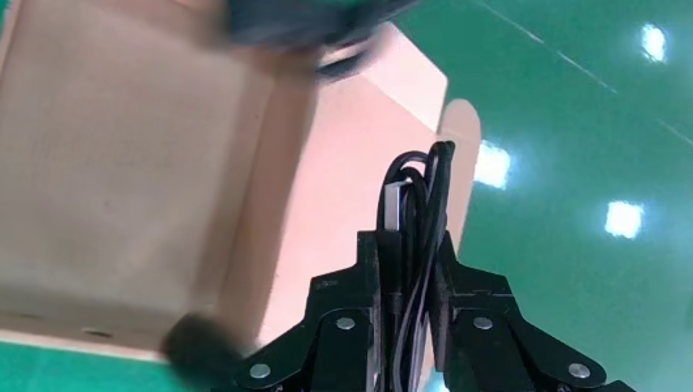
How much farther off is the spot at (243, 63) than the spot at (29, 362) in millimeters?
74 mm
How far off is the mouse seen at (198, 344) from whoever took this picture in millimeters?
393 mm
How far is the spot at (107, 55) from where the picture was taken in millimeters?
368 mm
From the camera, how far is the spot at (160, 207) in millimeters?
382 mm
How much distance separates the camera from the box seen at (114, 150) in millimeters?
369 mm
